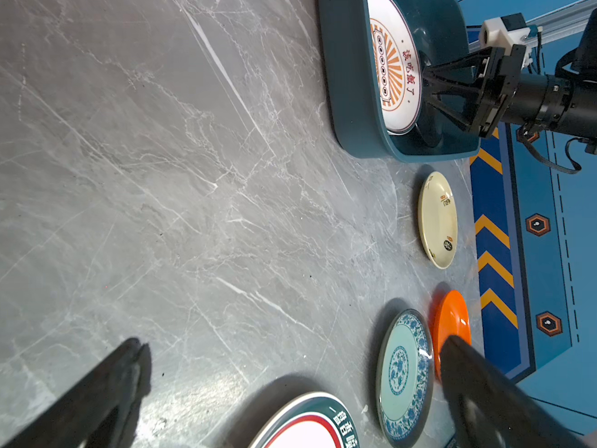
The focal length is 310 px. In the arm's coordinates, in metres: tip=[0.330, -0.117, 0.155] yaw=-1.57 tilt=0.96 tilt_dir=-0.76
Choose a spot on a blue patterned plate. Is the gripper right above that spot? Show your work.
Blue patterned plate: at (403, 391)
Spot straight below the gripper: (133, 295)
Offset right in the image ≈ 0.347 m
Offset up in the image ≈ -0.157 m
Image right, in the arm's axes = (cos(yaw), sin(yaw)) = (cos(-1.57), sin(-1.57)) = (0.001, -1.000)
Image up, in the arm's axes = (-sin(yaw), cos(yaw)) = (1.000, 0.001)
Move = offset right * image right + offset up * image up = 0.347 * (0.001, -1.000) + (-0.157) * (1.000, 0.001) = (-0.157, -0.347) m
Goal = tip + move = (0.330, -0.117) + (-0.157, -0.347) = (0.173, -0.464) m
Length of the move = sqrt((-0.157)^2 + (-0.347)^2) = 0.381 m
Lined up (within 0.02 m)? 0.381 >= 0.02, so no
